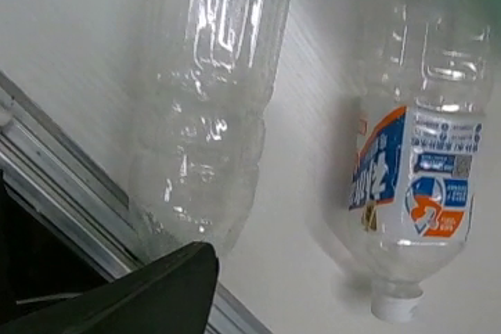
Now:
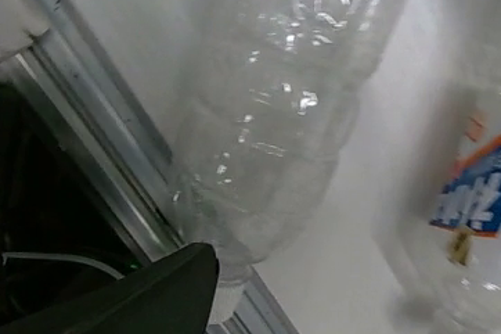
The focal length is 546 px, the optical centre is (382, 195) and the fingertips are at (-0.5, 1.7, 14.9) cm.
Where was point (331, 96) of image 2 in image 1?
[239, 121]
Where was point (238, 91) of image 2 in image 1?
[168, 131]
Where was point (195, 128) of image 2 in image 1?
[141, 168]
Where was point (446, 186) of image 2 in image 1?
[354, 176]
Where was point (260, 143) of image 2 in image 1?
[193, 165]
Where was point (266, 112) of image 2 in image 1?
[192, 142]
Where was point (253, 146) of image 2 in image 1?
[189, 169]
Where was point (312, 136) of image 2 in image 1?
[232, 154]
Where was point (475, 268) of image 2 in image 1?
[386, 231]
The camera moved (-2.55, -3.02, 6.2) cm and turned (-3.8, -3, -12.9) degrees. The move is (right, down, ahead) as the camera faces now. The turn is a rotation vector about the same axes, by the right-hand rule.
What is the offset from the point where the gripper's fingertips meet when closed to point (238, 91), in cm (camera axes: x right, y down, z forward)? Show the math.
Match in image 1: (168, 131)
Lens distortion: small
Corrected for the turn = (168, 131) rotated by (3.8, 3, 12.9) degrees = (221, 53)
Shift in y = 53 − 91 = -38 px
Pixels from centre = 53 − 195 = -142 px
Depth = (focal length × move down − pixels from centre × move ahead) ÷ shift = (546 × (-3.02) − (-142) × 6.2) ÷ (-38) = (-1648.92 − (-880.4)) ÷ (-38) = -768.52 ÷ (-38) = 20.2 cm
Right of the camera = (x − centre x) × depth ÷ focal length = (238 − 382) × 20.2 ÷ 546 = -5.3 cm
Down from the camera = (y − centre y) × depth ÷ focal length = (91 − 195) × 20.2 ÷ 546 = -3.8 cm
Offset = (right, down, depth) − fingertips = (-5.3, -3.8, 20.2) − (-0.5, 1.7, 14.9) = (-4.8, -5.5, 5.3) cm
Would closing now pinch that exact spot? no
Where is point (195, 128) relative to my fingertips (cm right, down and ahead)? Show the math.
Match in image 1: (141, 168)
Lens distortion: small
Corrected for the turn = (141, 168) rotated by (3.8, 3, 12.9) degrees = (188, 83)
Shift in y = 83 − 128 = -45 px
Pixels from centre = 83 − 195 = -112 px
Depth = (focal length × move down − pixels from centre × move ahead) ÷ shift = (546 × (-3.02) − (-112) × 6.2) ÷ (-45) = (-1648.92 − (-694.4)) ÷ (-45) = -954.52 ÷ (-45) = 21.2 cm
Right of the camera = (x − centre x) × depth ÷ focal length = (195 − 382) × 21.2 ÷ 546 = -7.3 cm
Down from the camera = (y − centre y) × depth ÷ focal length = (128 − 195) × 21.2 ÷ 546 = -2.6 cm
Offset = (right, down, depth) − fingertips = (-7.3, -2.6, 21.2) − (-0.5, 1.7, 14.9) = (-6.8, -4.3, 6.3) cm
Would closing now pinch that exact spot? no
